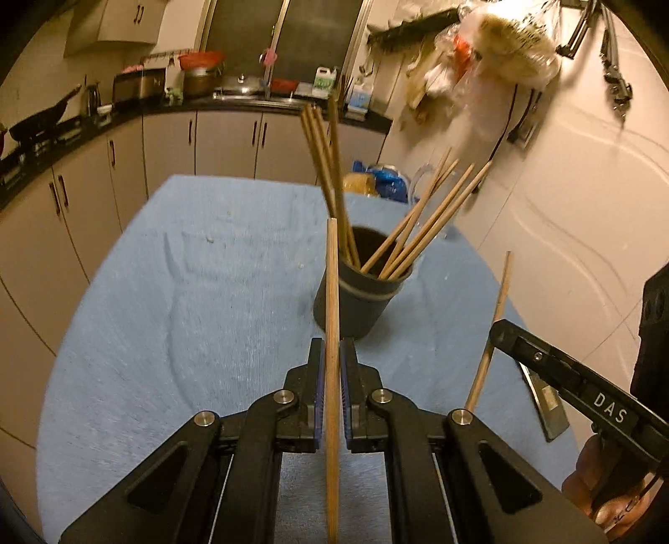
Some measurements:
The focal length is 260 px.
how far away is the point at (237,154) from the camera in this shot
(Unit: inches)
Roughly 48.1 in from the viewpoint.
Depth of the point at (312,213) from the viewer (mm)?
The depth is 458 mm.
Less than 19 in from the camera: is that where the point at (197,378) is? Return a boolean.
true
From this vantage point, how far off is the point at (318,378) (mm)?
It's 96 mm away.
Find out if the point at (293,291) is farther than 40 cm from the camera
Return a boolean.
false
